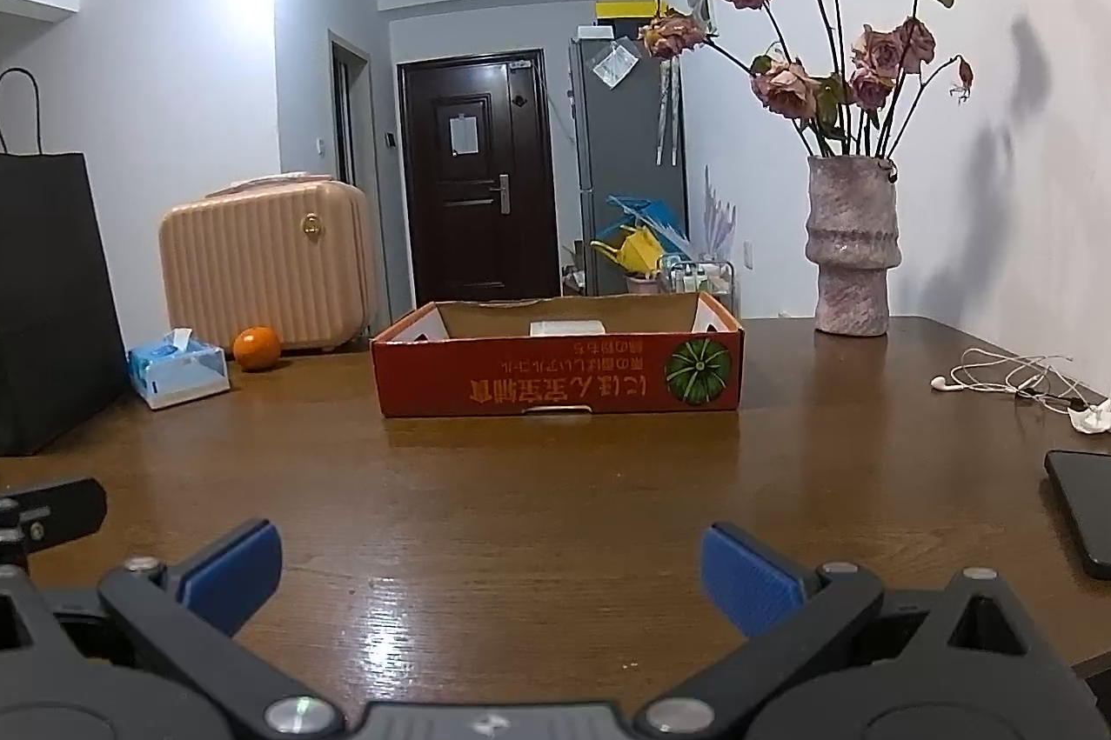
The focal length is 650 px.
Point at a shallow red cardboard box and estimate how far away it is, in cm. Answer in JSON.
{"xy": [558, 375], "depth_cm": 54.6}
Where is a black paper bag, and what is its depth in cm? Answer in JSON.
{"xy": [14, 295], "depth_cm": 52.7}
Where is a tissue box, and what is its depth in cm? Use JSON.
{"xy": [179, 370], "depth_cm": 67.4}
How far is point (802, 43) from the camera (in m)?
1.28
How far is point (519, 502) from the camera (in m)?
0.40
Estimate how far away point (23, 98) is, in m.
2.90
